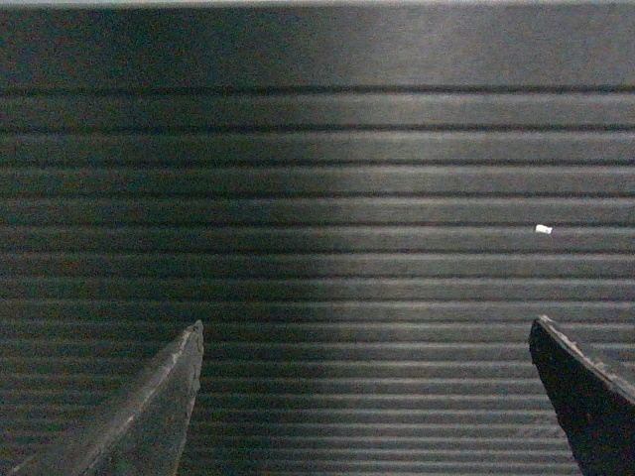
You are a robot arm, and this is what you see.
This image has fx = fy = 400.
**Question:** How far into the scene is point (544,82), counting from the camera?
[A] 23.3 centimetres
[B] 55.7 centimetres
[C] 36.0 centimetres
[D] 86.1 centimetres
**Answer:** [A] 23.3 centimetres

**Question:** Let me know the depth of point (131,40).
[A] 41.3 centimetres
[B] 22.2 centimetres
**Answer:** [B] 22.2 centimetres

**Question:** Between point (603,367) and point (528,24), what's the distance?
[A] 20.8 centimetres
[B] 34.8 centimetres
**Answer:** [A] 20.8 centimetres

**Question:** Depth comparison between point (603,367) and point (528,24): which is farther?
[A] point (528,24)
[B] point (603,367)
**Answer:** [A] point (528,24)

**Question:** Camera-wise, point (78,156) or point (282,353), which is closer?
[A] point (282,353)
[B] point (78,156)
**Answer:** [B] point (78,156)

